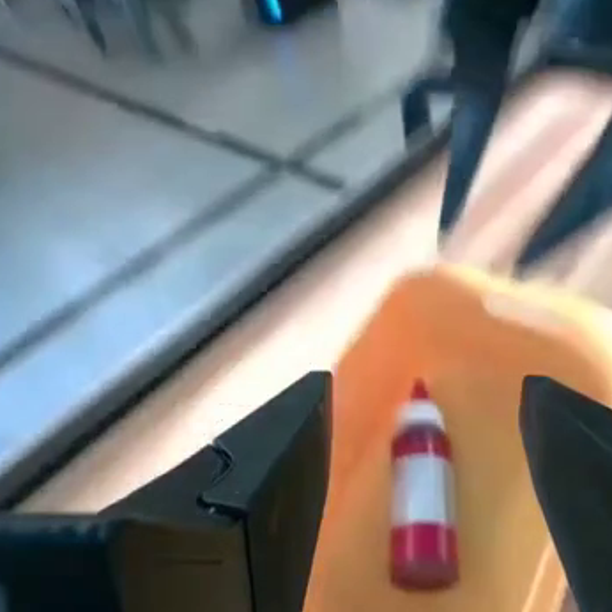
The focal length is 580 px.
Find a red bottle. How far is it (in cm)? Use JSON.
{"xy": [425, 538], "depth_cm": 27.5}
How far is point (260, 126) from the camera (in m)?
2.488
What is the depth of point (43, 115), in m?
2.816
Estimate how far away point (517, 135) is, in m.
0.590
